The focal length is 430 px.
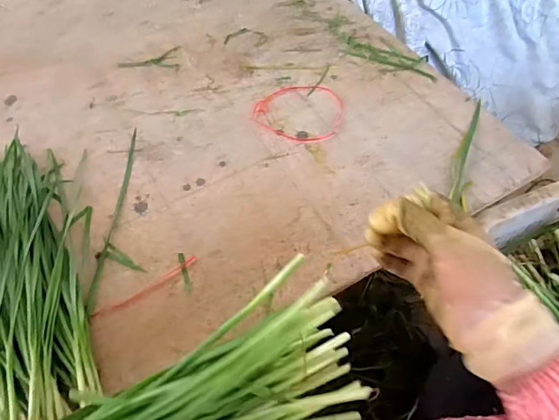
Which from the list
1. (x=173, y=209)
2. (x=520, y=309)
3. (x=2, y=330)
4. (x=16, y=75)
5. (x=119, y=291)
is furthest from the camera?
(x=16, y=75)

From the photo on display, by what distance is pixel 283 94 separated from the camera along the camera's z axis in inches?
26.00

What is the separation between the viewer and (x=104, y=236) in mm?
525

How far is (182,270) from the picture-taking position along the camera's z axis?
19.62 inches

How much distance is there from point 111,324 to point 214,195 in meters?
0.196

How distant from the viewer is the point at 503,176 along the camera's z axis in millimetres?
553

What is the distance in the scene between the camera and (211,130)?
2.048ft

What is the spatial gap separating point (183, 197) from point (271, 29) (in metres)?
0.363

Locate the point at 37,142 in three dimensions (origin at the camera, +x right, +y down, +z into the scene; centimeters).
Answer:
(-34.3, -9.6, 61.4)

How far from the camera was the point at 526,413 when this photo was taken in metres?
0.264

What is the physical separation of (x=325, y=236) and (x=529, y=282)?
285mm

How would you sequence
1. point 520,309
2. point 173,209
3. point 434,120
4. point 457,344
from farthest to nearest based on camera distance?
point 434,120
point 173,209
point 457,344
point 520,309

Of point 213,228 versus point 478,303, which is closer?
point 478,303

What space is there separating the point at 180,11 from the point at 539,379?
77.7 cm

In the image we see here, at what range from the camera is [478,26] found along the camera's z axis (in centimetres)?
92.7

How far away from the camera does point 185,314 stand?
1.546ft

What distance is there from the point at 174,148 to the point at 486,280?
0.452m

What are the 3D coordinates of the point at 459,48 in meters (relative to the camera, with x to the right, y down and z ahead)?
(0.382, -0.342, 0.921)

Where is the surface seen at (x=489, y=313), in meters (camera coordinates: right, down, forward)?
(0.131, 0.065, 0.271)

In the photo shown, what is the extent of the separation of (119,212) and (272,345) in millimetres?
324

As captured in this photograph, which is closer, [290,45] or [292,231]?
[292,231]

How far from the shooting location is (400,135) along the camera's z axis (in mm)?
602

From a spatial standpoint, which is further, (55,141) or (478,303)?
(55,141)
